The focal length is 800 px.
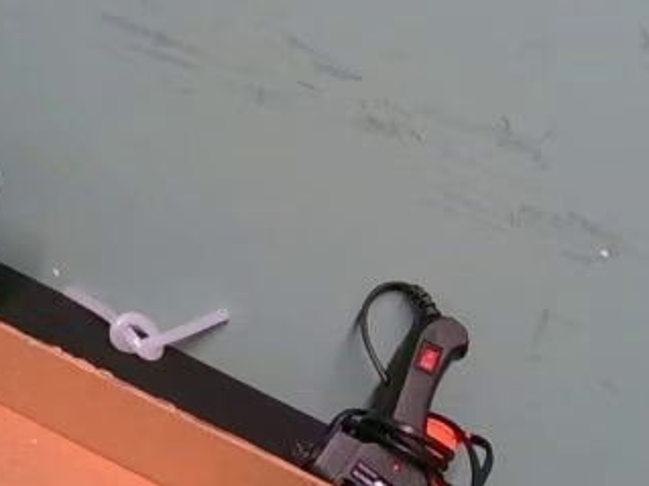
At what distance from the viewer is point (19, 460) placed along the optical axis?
1.072ft

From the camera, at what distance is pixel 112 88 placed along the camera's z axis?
16.57 inches

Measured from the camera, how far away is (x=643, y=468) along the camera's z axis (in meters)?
0.395

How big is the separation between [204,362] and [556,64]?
0.786 feet

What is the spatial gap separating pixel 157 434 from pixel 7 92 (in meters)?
0.219

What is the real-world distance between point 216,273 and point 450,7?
0.178 meters

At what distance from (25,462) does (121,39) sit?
0.214 meters

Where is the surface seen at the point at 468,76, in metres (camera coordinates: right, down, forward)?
(0.064, -0.074, 0.369)

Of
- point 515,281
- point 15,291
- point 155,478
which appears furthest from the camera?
point 15,291

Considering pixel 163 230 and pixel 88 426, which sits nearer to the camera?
pixel 88 426

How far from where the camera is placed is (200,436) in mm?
333

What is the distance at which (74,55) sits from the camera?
1.386 ft

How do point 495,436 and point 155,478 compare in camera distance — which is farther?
point 495,436

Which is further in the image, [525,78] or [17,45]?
[17,45]

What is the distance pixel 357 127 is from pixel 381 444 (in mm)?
149

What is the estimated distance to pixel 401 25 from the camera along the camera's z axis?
1.217 feet

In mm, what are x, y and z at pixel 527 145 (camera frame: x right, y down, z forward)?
(91, -43, 369)

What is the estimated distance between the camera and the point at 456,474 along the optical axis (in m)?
0.401

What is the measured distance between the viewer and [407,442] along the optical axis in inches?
13.92

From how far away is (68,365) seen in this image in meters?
0.339

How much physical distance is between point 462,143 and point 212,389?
0.183 m

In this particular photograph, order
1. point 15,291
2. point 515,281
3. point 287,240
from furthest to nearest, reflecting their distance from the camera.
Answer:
point 15,291 > point 287,240 > point 515,281

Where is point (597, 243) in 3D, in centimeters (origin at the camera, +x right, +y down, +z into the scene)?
(12.5, 0.0, 37.2)
